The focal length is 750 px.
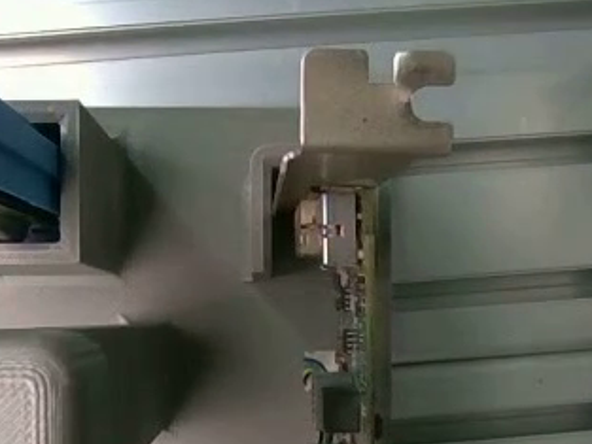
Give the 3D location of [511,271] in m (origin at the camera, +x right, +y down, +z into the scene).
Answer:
(0.063, 0.015, 0.219)

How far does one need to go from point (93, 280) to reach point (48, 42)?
7.2cm

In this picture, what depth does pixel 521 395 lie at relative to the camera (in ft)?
0.704

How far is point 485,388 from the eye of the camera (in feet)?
0.704

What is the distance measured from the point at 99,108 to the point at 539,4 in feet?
0.432

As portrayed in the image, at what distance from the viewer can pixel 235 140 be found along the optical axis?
217 millimetres

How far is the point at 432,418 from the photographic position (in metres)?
0.213

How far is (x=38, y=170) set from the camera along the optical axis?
0.164 m

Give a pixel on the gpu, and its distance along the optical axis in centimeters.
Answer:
[360,333], 14.4 centimeters

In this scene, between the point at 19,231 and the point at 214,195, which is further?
the point at 214,195

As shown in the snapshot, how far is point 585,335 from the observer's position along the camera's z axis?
8.54 inches

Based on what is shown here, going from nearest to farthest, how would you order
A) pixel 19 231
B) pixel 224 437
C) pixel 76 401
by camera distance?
1. pixel 76 401
2. pixel 19 231
3. pixel 224 437

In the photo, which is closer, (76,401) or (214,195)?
(76,401)

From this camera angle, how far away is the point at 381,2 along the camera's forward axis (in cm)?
22.7

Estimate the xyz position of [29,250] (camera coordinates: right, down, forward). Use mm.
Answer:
(-62, 7, 172)

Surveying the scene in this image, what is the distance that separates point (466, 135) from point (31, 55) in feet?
0.423

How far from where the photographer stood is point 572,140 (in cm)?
22.4

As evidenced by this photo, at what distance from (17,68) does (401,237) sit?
0.122 meters
